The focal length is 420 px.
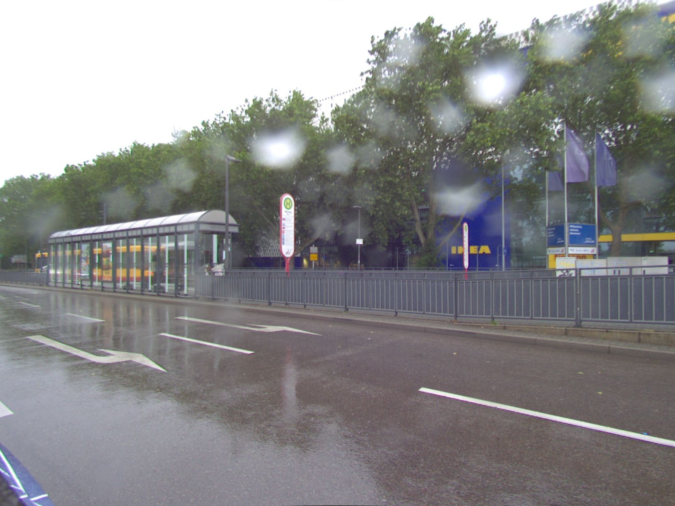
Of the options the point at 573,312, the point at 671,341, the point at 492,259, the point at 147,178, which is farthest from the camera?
the point at 492,259

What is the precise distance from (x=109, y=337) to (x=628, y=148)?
112 feet

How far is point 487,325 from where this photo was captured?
7.76m

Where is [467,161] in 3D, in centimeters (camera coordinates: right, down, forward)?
(831, -571, 2694)

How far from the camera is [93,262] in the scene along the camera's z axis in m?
21.0

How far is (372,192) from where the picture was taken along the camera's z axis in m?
32.5

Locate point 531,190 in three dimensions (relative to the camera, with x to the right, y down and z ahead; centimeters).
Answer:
(1709, -533, 3705)

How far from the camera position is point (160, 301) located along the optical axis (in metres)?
14.9

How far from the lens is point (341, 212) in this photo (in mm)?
39991

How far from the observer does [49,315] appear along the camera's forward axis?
1231cm

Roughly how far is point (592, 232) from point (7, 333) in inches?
1296

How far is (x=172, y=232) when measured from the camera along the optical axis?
15696 mm

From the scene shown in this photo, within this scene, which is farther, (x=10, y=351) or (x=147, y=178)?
(x=147, y=178)

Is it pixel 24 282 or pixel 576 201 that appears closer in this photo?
pixel 24 282

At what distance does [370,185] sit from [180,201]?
32.6 metres

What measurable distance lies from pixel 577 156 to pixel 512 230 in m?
28.3

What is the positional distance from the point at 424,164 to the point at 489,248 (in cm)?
3205

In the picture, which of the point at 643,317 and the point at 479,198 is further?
the point at 479,198

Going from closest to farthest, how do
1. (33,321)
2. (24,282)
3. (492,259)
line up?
(33,321) → (24,282) → (492,259)

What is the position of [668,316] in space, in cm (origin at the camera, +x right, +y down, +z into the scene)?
(485, 90, 617)

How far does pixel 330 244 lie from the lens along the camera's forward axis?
76.9m

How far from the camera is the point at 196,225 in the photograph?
14618 millimetres

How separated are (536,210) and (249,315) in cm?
3131
